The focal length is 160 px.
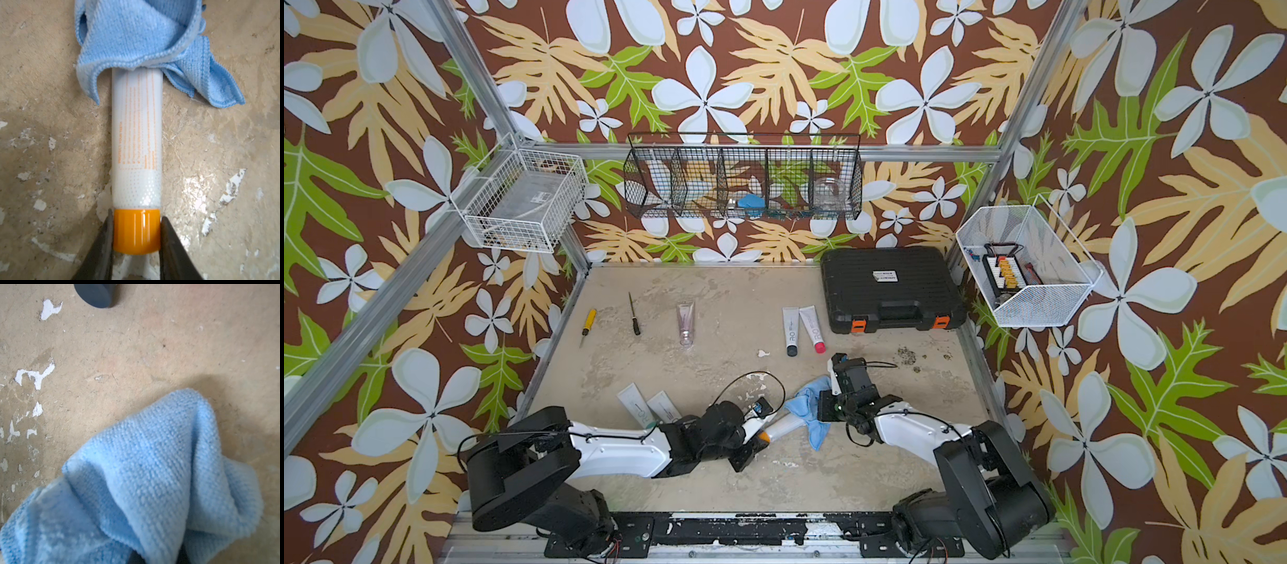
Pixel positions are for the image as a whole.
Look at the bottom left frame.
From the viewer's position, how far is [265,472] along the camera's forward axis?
3.18 inches

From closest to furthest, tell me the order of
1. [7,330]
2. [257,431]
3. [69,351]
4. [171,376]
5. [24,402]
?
[257,431]
[171,376]
[69,351]
[24,402]
[7,330]

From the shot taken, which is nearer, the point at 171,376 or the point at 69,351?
the point at 171,376

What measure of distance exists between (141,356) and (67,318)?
0.094 metres

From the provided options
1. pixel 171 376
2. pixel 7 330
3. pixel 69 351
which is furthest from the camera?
pixel 7 330

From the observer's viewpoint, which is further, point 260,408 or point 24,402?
point 24,402

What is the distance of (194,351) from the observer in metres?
0.103

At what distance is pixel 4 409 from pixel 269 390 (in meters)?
0.254

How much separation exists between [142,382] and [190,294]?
0.215 ft

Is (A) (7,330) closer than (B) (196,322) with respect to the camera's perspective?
No

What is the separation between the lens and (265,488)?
0.080 metres

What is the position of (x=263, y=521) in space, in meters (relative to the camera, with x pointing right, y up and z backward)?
(0.069, -0.050, -0.080)

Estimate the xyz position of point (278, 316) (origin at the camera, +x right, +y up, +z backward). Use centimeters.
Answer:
(8.0, 5.8, -8.2)

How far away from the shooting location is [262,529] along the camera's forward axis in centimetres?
8.0

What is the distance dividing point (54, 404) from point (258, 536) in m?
0.184

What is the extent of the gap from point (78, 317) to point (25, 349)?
0.256ft

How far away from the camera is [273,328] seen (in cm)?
8.3

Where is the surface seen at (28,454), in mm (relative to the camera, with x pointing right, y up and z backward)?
(-112, -29, -173)

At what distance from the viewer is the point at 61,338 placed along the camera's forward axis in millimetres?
162

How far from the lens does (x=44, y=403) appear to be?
0.167m

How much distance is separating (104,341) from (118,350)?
1.7cm

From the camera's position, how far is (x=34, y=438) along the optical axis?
0.171m

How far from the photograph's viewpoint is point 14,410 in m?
0.189
